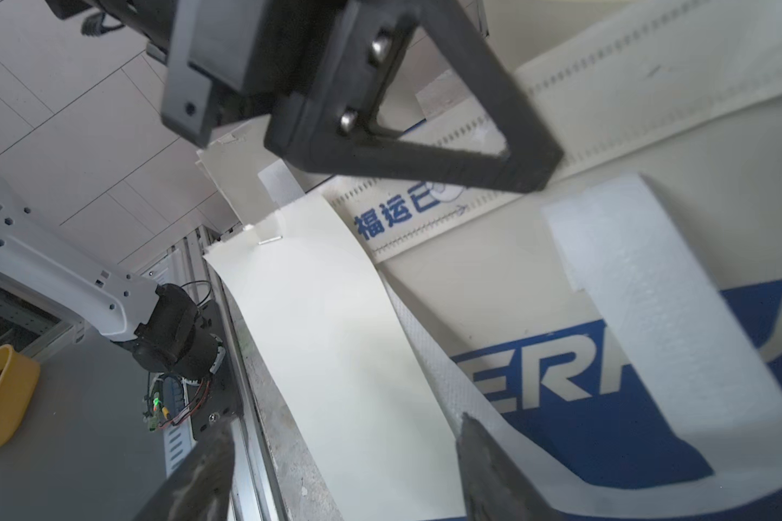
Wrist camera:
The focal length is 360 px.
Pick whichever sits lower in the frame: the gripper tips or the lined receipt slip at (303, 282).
the gripper tips

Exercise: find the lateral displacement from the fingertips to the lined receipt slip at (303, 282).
left 1.8 cm

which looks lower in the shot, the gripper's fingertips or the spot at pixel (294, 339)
the gripper's fingertips

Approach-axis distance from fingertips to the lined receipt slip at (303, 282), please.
6.7 cm

